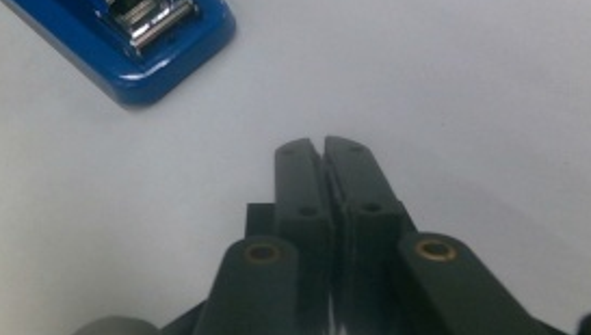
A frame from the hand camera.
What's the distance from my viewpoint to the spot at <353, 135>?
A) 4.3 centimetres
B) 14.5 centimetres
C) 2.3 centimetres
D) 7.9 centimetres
B
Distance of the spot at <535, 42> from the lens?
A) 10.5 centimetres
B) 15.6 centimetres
B
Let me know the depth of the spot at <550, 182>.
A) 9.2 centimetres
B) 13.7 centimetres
B
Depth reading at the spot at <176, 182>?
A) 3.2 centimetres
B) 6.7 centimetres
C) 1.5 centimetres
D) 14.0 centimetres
D
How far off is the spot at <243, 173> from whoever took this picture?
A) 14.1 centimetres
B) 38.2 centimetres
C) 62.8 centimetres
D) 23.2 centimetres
A
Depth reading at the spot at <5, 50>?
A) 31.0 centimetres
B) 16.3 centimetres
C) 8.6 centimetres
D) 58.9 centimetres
B
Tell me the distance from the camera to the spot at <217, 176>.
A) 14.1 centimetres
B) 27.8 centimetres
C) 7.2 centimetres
A
